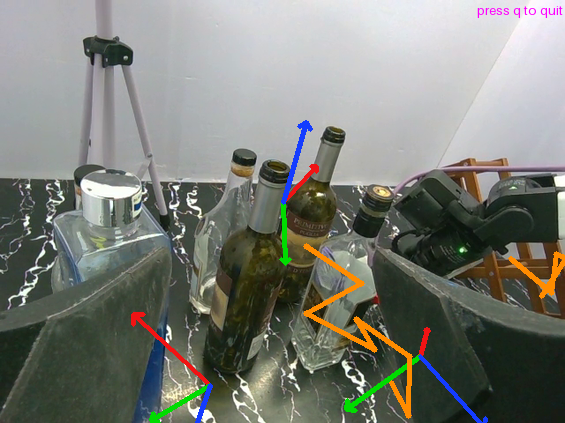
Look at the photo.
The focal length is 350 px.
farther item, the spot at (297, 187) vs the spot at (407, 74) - The spot at (407, 74)
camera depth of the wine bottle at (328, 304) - 0.42m
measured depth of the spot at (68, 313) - 0.08m
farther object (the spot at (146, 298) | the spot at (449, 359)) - The spot at (146, 298)
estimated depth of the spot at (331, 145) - 0.44m
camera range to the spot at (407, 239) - 0.50m
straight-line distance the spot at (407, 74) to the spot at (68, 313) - 0.94m
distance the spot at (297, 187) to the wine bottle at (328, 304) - 0.17m
